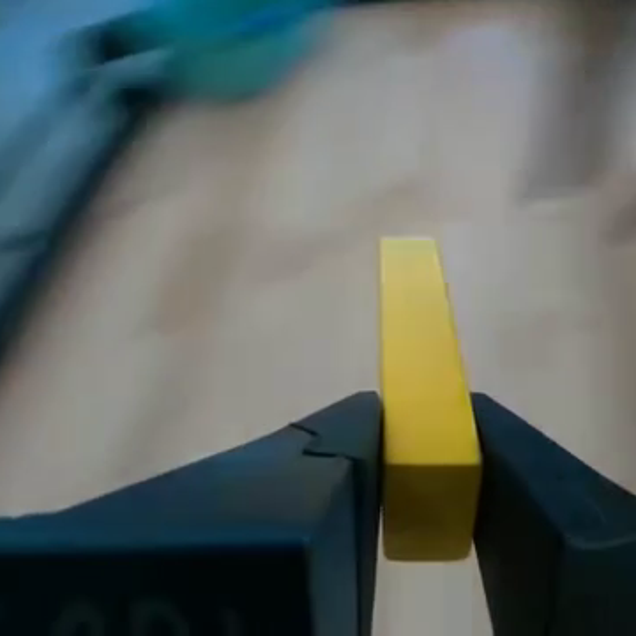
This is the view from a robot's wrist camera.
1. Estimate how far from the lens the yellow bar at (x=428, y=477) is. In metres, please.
0.087 m
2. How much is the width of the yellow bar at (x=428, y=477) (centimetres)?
1.5 cm
